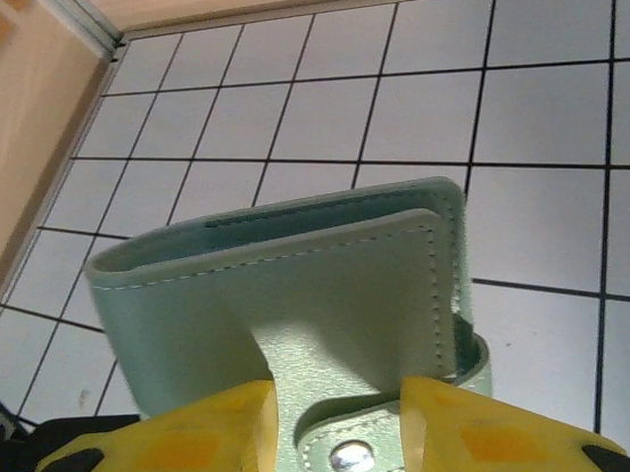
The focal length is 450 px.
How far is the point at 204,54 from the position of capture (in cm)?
57.5

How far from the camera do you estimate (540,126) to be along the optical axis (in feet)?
1.181

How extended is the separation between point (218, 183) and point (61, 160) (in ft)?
1.029

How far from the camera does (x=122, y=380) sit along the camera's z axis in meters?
0.422

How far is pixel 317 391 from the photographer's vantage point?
9.3cm

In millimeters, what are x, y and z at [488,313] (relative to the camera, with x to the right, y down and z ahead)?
(125, 56, 319)

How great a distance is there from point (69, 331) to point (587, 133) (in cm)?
51.9

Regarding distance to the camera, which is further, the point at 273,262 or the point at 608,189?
the point at 608,189

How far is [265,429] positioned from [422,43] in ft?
1.448

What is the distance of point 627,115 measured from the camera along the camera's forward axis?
0.336m

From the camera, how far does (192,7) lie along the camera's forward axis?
2.015ft

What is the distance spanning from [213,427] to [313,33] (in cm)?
51.0

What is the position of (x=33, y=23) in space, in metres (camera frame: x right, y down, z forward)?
(-0.388, -0.294, 0.626)

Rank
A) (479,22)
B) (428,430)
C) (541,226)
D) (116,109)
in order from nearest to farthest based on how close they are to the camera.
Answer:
1. (428,430)
2. (541,226)
3. (479,22)
4. (116,109)

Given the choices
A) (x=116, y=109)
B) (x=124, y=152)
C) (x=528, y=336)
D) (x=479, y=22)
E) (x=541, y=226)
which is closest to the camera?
(x=528, y=336)

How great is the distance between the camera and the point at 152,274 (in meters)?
0.082

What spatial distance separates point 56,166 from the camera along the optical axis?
0.644 meters

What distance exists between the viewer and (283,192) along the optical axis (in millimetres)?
436

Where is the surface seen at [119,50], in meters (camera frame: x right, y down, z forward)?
(-0.287, -0.273, 0.665)

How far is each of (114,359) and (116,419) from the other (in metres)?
0.332

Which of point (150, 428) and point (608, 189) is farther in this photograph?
point (608, 189)

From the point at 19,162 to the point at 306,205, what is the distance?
673mm

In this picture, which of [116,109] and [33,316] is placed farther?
[116,109]
